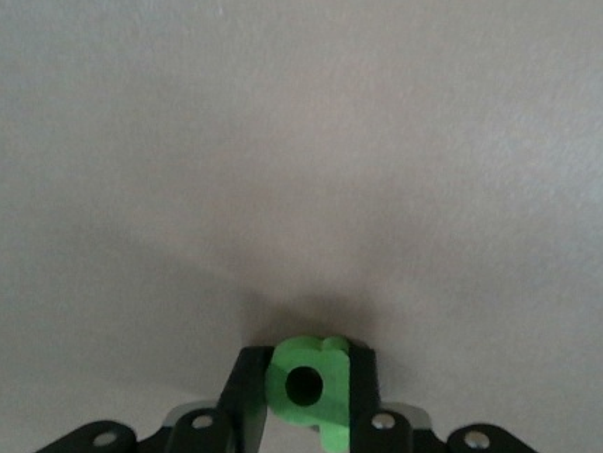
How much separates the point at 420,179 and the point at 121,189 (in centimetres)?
8.1

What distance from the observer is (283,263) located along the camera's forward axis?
154 millimetres

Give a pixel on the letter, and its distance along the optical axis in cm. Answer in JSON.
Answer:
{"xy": [308, 393], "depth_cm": 15.5}

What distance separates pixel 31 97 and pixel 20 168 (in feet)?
0.06

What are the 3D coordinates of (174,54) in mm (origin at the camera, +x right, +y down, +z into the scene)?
(-33, -45, 142)

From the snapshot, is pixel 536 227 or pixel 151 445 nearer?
pixel 151 445

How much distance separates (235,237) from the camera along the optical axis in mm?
153

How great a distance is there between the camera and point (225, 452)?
111 millimetres

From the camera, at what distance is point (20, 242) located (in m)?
0.16

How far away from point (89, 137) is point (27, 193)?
0.078 ft

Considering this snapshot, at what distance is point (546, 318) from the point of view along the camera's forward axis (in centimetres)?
15.3

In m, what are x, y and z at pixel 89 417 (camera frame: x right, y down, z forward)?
(-0.063, 0.056, 0.169)

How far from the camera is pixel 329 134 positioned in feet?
0.47

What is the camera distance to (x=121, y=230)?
154 mm

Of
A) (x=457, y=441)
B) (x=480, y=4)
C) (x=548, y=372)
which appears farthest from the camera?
(x=548, y=372)

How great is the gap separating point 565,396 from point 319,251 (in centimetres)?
8.5

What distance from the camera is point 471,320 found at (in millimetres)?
155

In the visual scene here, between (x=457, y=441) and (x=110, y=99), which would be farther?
(x=110, y=99)
